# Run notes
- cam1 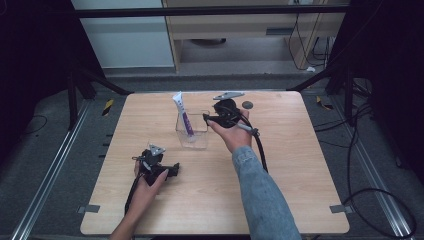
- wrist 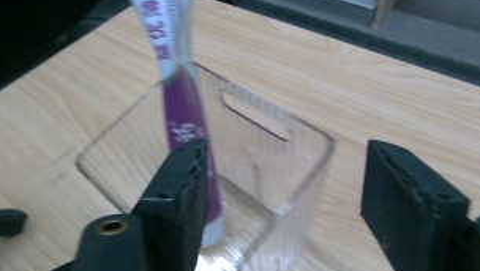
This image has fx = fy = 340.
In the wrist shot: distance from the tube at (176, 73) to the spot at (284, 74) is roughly 0.211 m
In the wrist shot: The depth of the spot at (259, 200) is 0.274 m.
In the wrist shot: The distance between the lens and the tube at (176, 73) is 0.176 m.
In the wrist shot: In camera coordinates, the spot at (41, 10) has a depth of 1.364 m.
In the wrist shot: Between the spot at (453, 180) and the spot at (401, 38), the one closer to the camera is the spot at (453, 180).
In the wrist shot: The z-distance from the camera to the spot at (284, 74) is 0.368 m.
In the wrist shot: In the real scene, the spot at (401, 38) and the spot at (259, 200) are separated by 1.266 m, point to point.
